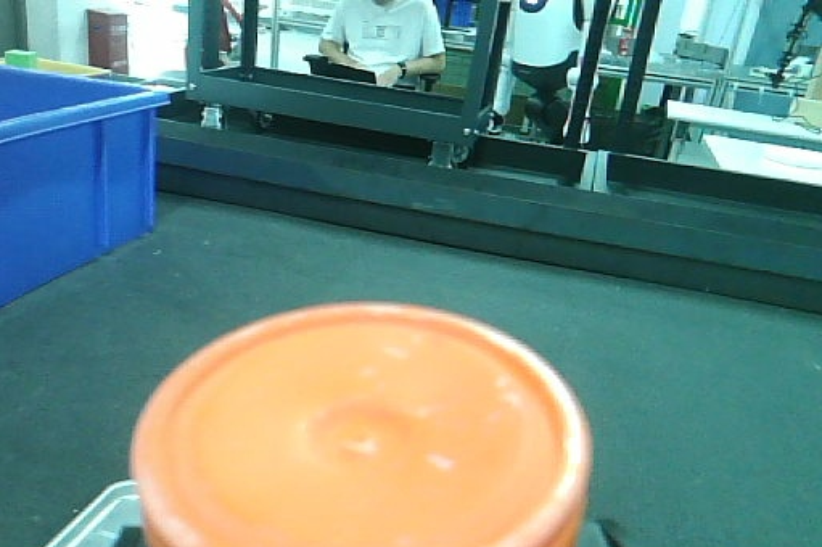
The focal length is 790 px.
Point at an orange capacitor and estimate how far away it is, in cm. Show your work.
Pixel: (361, 473)
Edges: (147, 537), (575, 537)
Size in pixels = 575 - 147 = 428 px
True size ≈ 4.0 cm
Distance = focal length × true size / size in pixels = 790 × 4.0 / 428 = 7.4 cm
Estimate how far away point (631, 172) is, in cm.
171.5
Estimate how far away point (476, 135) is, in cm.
173.0
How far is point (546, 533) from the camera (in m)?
0.070
